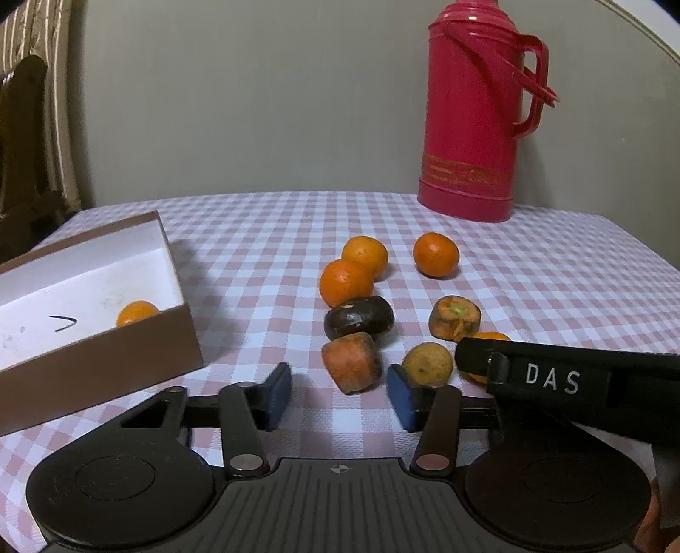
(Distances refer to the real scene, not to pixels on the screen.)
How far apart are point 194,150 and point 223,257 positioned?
33.8cm

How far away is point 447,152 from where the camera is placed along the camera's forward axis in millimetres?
390

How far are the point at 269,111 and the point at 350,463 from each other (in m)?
0.548

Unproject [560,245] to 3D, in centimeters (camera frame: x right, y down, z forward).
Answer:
(30.8, -6.8, 36.2)

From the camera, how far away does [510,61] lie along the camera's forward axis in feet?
0.954

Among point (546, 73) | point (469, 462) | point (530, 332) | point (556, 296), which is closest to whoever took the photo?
point (469, 462)

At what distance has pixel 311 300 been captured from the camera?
24.3 centimetres

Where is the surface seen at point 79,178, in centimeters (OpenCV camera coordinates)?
(-59.2, -26.3, 50.4)

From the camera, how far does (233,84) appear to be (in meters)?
0.439

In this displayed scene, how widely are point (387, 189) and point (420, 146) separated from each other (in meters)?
0.099

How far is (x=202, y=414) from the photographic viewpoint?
0.299 feet

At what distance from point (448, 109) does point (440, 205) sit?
140 mm

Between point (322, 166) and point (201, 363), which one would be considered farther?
point (322, 166)

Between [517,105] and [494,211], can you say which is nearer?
[517,105]

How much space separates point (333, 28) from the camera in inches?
15.35

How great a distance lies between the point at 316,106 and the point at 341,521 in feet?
1.804

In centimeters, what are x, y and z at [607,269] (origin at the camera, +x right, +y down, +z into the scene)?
(35.0, -3.2, 30.6)

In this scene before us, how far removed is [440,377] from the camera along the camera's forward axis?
0.520 ft

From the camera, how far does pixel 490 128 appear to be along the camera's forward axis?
34.5 centimetres

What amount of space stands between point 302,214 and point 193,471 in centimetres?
38.3

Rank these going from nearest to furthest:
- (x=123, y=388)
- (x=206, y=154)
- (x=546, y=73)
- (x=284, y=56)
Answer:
(x=123, y=388) → (x=546, y=73) → (x=284, y=56) → (x=206, y=154)

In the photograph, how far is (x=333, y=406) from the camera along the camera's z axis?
15.9cm
